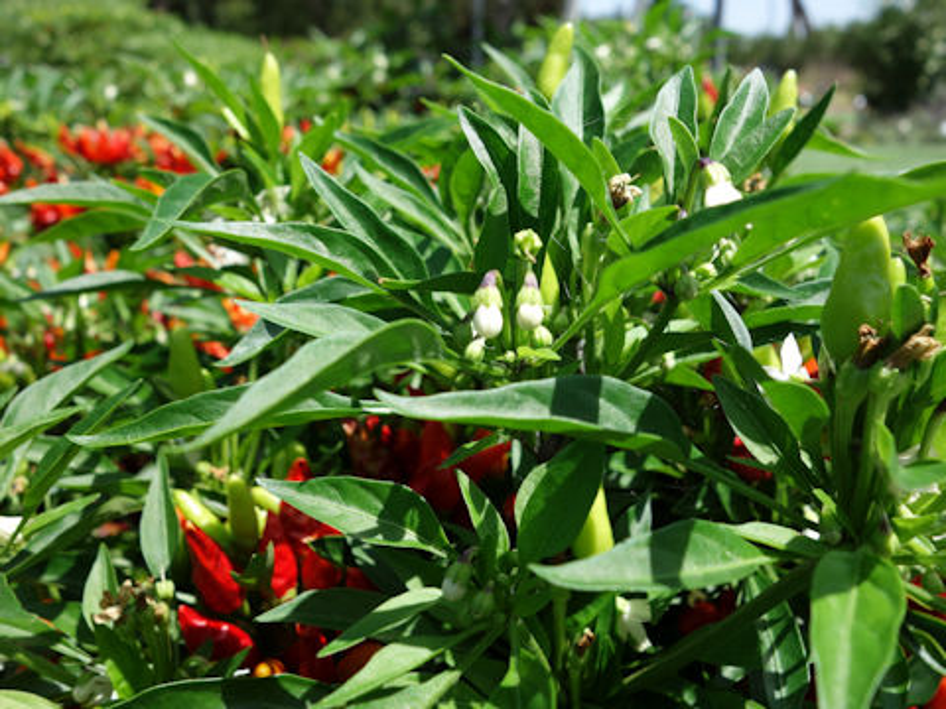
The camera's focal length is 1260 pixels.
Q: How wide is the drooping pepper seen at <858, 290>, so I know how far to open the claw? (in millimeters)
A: 13 millimeters
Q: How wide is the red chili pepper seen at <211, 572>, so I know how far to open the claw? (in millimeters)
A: 12 millimeters
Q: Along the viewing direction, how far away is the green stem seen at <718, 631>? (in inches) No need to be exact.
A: 11 inches
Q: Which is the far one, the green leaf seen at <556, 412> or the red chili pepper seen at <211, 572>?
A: The red chili pepper
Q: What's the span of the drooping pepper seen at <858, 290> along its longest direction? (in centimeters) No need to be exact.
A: 3 centimeters
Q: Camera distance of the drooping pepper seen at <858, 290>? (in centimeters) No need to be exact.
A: 28 centimeters
